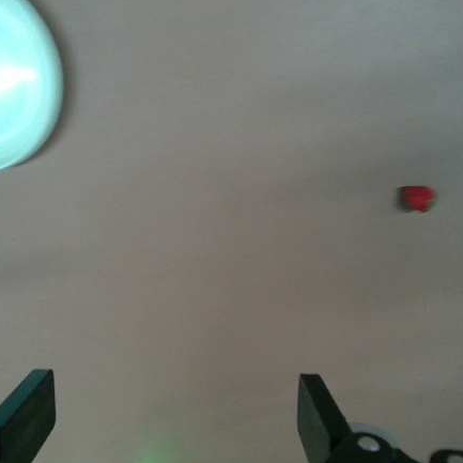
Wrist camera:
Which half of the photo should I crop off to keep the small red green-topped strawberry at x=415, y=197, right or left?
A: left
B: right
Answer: A
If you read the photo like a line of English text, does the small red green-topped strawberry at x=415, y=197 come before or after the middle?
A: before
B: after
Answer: B
